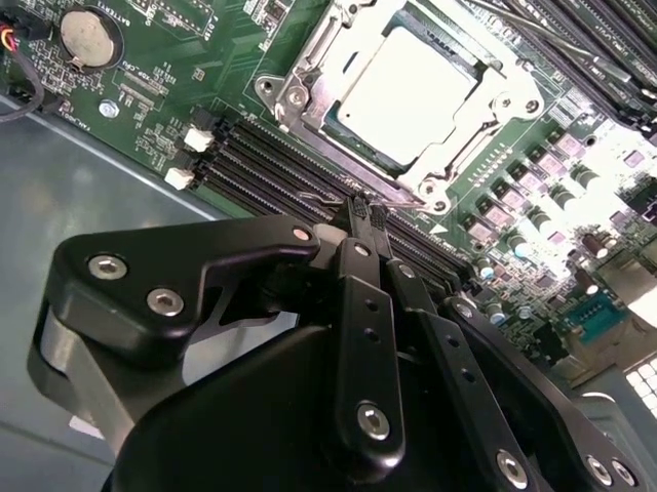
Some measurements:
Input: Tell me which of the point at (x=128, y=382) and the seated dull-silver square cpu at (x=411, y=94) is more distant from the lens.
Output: The seated dull-silver square cpu at (x=411, y=94)
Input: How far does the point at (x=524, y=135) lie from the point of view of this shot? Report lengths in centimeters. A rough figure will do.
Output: Approximately 17cm
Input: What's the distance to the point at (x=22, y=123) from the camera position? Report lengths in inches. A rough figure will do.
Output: Approximately 7in
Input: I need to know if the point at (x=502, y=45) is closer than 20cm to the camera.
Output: Yes
